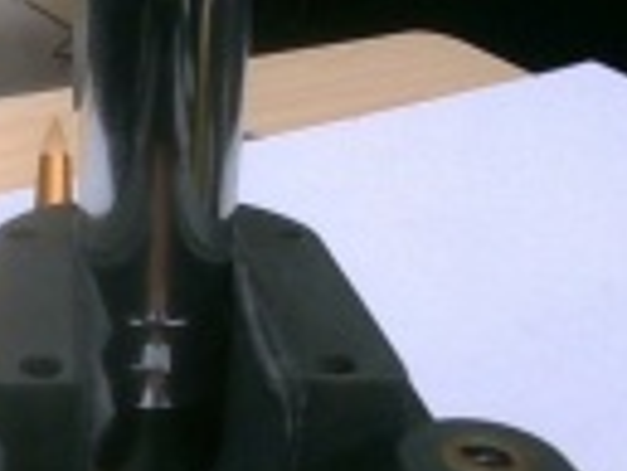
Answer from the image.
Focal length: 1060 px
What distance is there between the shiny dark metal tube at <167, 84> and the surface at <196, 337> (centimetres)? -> 2.2 centimetres
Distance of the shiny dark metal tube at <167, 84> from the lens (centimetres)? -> 8.7 centimetres
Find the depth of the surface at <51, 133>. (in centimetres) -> 41.6 centimetres
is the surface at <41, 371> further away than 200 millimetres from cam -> No
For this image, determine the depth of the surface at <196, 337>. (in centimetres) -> 9.3 centimetres
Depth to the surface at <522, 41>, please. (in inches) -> 50.9 inches
